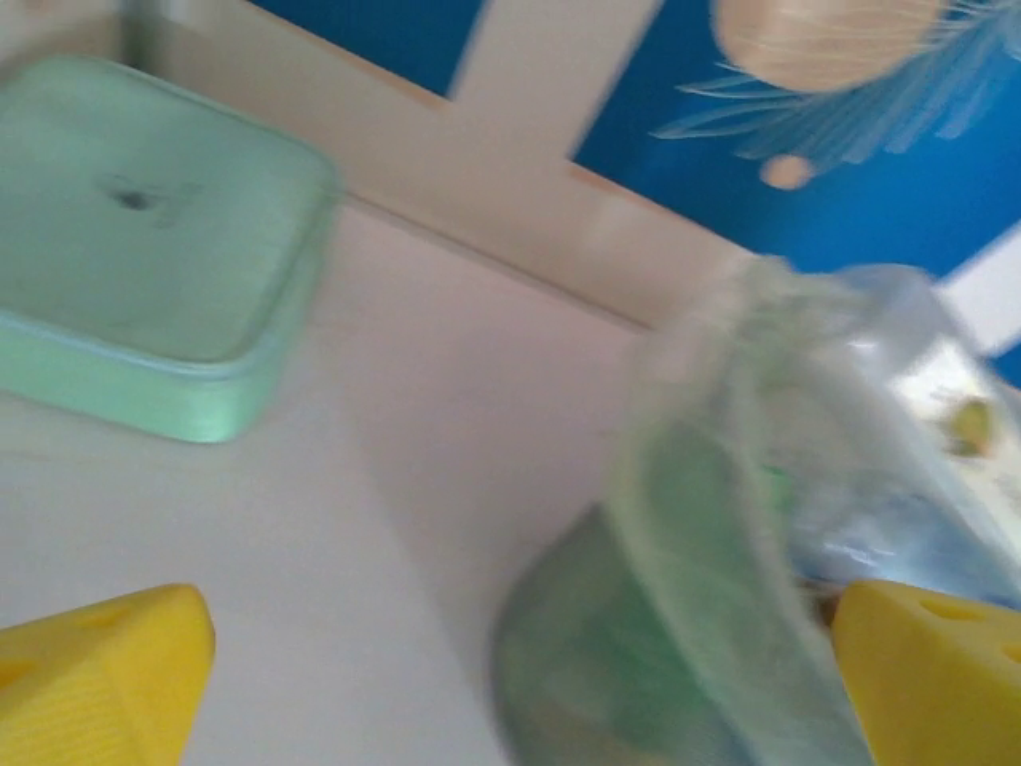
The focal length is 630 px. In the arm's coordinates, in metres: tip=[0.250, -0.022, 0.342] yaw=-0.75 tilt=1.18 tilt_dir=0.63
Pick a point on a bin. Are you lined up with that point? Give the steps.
Bin: pixel (702, 607)
Spot straight below the gripper: below the image
Offset right in the image ~ 0.117 m
Offset up in the image ~ 0.049 m
Image right, in the arm's axes = (cos(yaw), sin(yaw)) = (cos(-0.75), sin(-0.75)) = (0.732, -0.682)
Image up, in the arm's axes = (-sin(yaw), cos(yaw)) = (0.682, 0.732)
Move = offset right * image right + offset up * image up = 0.117 * (0.732, -0.682) + 0.049 * (0.682, 0.732) = (0.119, -0.044) m
Target = tip + move = (0.250, -0.022) + (0.119, -0.044) = (0.369, -0.066) m
Distance to move = sqrt(0.119**2 + (-0.044)**2) = 0.127 m
Lined up (within 0.02 m)? 0.127 >= 0.02, so no
